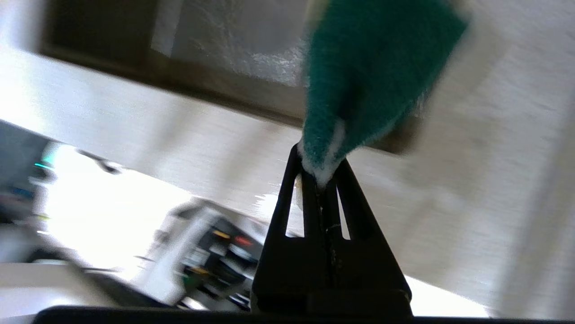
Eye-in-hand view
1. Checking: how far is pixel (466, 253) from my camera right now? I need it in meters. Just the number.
0.254
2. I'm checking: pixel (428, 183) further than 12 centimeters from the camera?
yes
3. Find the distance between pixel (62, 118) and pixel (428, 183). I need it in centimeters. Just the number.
43.0
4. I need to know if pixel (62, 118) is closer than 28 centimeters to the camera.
no
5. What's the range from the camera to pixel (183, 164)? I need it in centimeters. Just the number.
31.8
